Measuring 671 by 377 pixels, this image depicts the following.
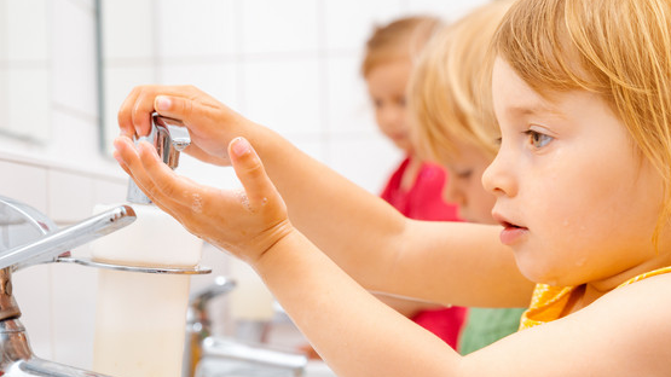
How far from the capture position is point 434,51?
1242 mm

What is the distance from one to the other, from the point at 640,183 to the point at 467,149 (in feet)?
1.89

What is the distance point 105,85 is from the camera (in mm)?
1640

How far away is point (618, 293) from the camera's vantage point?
59 centimetres

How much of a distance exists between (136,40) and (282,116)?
37 cm

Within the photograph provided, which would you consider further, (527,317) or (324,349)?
(527,317)

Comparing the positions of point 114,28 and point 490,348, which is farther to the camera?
point 114,28

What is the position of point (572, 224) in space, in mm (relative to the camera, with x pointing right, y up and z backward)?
(162, -25, -621)

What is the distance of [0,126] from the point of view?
1051 millimetres

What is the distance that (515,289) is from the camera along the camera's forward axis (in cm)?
87

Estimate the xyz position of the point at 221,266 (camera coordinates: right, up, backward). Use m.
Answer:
(-0.20, -0.14, -1.56)

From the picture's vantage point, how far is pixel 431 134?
1.24m

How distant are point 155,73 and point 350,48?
44cm

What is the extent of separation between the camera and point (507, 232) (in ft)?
2.19

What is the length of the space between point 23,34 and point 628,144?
877mm

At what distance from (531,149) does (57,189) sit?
1.45 feet

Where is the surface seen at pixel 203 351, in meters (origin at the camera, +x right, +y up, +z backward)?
(-0.16, -0.20, -1.09)

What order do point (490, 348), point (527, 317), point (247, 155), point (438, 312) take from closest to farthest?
point (247, 155) < point (490, 348) < point (527, 317) < point (438, 312)

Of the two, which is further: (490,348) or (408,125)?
(408,125)

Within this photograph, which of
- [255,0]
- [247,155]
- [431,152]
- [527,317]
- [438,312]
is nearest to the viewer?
[247,155]

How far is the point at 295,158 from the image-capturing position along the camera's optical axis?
77 cm

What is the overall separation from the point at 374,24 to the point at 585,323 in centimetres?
148

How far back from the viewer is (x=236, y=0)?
2020 millimetres
